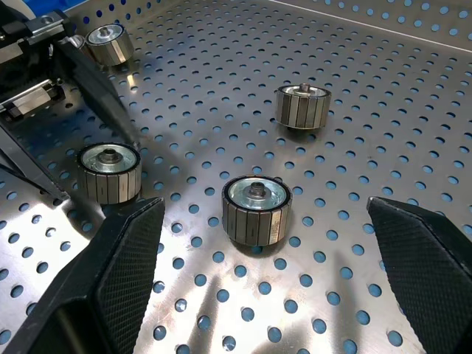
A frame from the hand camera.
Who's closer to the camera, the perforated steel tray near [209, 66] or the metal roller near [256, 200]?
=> the metal roller
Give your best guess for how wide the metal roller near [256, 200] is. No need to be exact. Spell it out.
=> three centimetres
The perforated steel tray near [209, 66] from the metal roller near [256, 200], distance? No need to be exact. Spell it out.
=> seventeen centimetres
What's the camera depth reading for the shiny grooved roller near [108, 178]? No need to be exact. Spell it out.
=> fifteen centimetres
